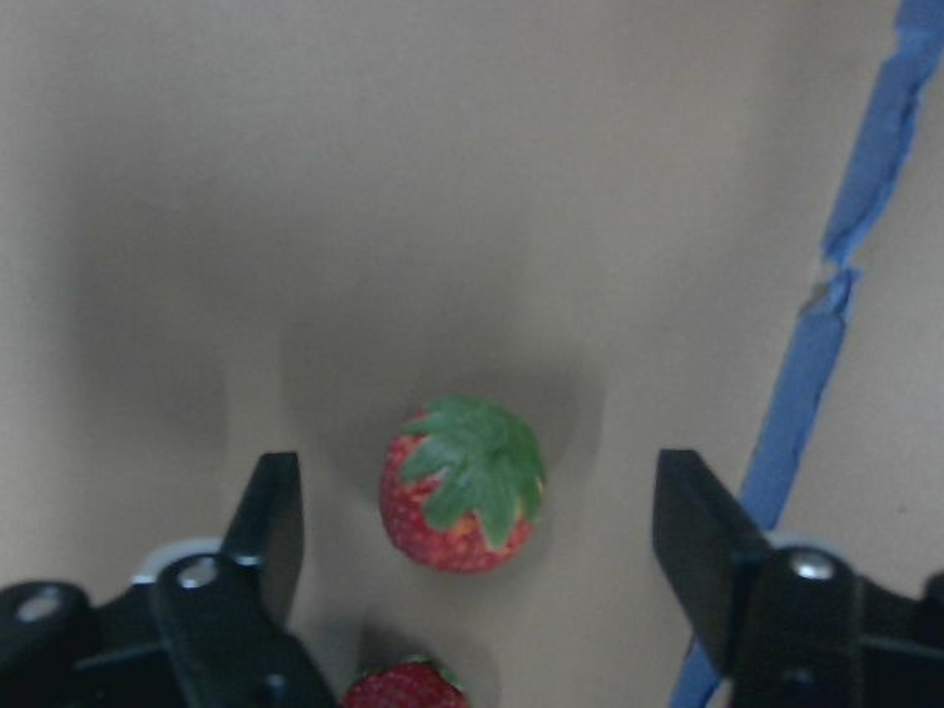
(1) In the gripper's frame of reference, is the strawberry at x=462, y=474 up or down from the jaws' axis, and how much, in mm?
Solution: up by 12 mm
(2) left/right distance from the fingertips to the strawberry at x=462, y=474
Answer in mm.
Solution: left by 4 mm
